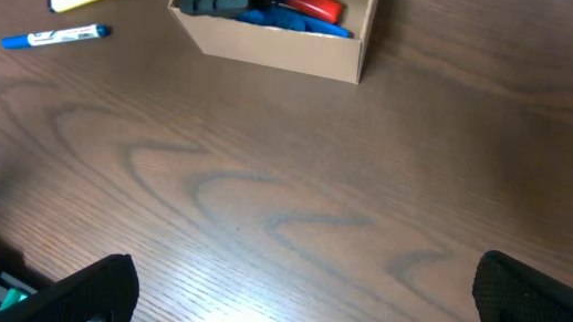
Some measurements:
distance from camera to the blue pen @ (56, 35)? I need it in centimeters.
About 45.5 centimeters.
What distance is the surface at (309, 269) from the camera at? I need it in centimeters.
Somewhere near 37.4 centimeters.
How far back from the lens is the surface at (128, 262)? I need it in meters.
That's 0.095 meters.
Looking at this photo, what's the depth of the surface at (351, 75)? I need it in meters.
0.384 meters.
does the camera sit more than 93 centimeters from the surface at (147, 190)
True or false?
false
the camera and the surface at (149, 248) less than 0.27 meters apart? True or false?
false
